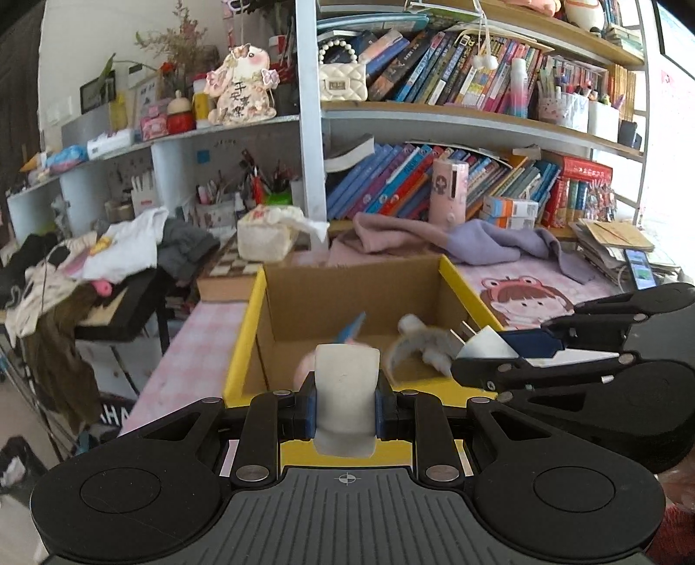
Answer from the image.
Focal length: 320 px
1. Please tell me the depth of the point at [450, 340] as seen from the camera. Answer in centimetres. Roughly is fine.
35
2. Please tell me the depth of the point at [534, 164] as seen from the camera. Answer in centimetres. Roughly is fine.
75
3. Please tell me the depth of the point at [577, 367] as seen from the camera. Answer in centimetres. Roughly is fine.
11
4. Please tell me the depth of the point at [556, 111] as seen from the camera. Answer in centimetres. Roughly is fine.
56
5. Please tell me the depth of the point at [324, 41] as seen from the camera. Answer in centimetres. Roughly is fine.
51
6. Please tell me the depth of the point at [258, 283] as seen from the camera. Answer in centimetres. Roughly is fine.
36
